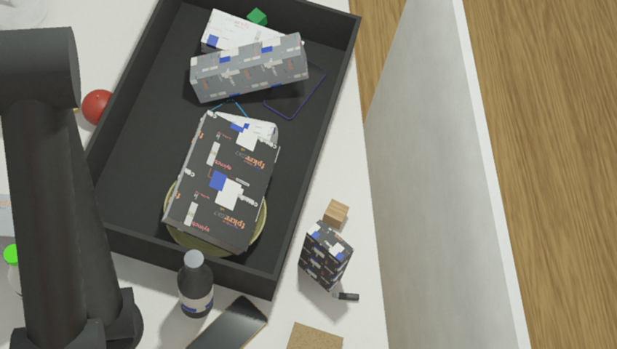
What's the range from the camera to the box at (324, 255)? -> About 4 feet
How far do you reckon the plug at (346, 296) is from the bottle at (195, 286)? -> About 1 foot
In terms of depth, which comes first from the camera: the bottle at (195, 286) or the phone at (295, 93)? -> The bottle
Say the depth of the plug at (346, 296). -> About 5 feet
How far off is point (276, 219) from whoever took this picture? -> About 5 feet
